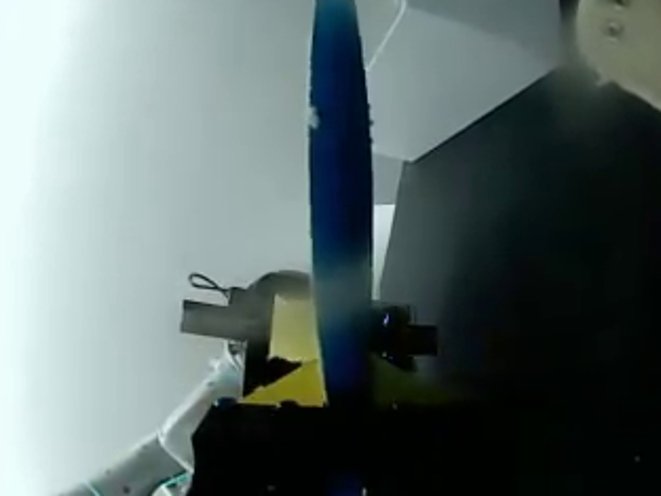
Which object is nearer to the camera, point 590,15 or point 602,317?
point 590,15

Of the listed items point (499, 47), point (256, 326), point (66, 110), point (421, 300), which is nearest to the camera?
point (256, 326)

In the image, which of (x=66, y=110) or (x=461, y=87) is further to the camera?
(x=66, y=110)

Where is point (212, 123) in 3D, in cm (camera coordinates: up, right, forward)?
(41.1, -40.1, 141.7)

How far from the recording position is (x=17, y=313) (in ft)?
4.480

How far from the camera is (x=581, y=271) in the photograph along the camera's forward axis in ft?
0.856

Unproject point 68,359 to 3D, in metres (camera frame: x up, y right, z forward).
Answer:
(-0.432, -0.956, 1.396)

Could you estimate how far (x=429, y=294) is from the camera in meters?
0.518

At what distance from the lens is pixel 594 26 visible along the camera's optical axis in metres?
0.148

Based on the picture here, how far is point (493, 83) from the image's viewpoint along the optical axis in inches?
14.38

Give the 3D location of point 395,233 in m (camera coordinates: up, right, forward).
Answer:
(0.023, 0.102, 0.690)

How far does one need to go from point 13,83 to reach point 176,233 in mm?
918

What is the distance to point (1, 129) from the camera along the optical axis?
1.322m

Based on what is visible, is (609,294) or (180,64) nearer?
(609,294)

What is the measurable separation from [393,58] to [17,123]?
1.601m

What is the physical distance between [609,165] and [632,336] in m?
0.111

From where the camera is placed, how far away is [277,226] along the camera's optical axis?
1474 millimetres

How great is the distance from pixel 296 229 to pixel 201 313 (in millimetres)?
1277

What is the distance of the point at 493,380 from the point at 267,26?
4.649 ft

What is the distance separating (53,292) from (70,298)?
0.246ft

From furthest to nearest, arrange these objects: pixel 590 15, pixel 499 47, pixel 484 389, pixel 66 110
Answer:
pixel 66 110 → pixel 484 389 → pixel 499 47 → pixel 590 15

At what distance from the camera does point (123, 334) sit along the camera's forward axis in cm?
142.2

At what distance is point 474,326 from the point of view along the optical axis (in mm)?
398
